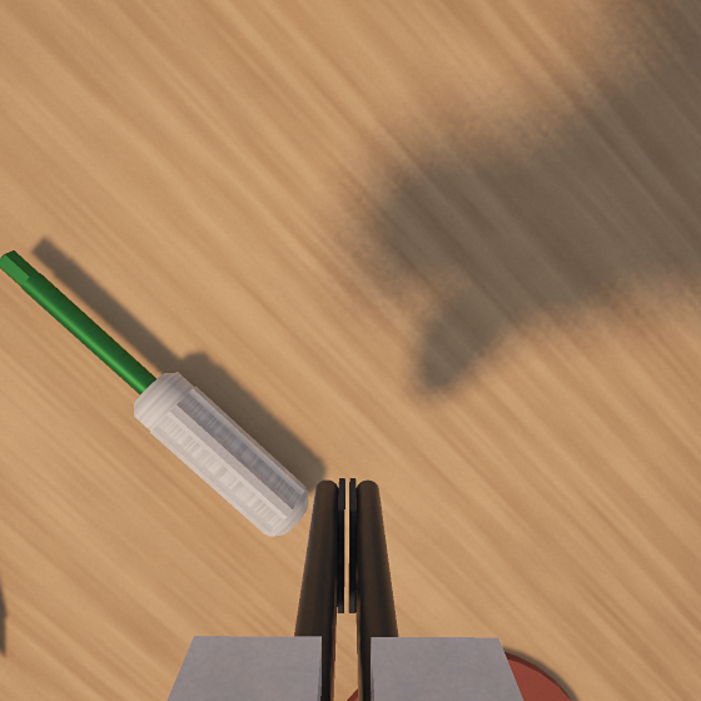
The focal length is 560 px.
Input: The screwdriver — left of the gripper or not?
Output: yes
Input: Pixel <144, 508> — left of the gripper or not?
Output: yes
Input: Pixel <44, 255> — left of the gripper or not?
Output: yes
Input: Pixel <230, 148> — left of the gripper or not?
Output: yes
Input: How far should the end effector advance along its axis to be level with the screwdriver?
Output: It's 1.6 in.
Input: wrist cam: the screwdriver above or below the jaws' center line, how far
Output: 0.6 in up in the tool frame.
